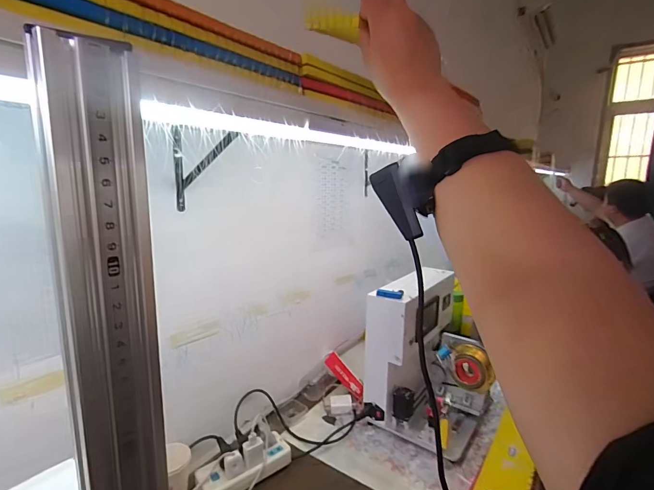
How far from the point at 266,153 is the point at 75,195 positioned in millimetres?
847

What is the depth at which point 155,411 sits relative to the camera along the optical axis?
20.4 cm

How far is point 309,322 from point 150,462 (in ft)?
3.082

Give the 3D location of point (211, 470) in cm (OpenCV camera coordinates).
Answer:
(-22.9, 44.6, 71.5)

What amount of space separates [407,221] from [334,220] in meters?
0.796

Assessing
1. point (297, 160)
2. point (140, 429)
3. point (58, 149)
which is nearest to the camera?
point (58, 149)

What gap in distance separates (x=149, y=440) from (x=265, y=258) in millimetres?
901

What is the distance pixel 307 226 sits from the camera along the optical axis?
3.632 feet

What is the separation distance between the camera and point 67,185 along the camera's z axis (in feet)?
0.517

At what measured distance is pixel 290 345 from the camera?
43.35 inches

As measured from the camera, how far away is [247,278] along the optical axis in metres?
1.063

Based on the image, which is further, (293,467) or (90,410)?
(293,467)

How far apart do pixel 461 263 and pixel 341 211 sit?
2.717 ft

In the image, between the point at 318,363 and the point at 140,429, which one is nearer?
the point at 140,429

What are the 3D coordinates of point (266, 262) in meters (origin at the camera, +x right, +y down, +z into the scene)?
(-0.183, 0.051, 1.099)

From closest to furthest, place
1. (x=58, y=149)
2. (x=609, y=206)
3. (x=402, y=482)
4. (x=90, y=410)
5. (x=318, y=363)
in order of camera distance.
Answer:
(x=58, y=149)
(x=90, y=410)
(x=402, y=482)
(x=318, y=363)
(x=609, y=206)

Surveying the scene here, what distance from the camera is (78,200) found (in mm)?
161

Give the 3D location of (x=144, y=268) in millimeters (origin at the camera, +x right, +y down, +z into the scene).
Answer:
(-95, 12, 189)

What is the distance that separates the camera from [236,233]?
1.034 m

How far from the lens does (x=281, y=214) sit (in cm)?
107.6

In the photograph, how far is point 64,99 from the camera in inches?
6.01

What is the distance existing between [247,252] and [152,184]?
1.095 feet

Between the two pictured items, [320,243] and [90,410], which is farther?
[320,243]
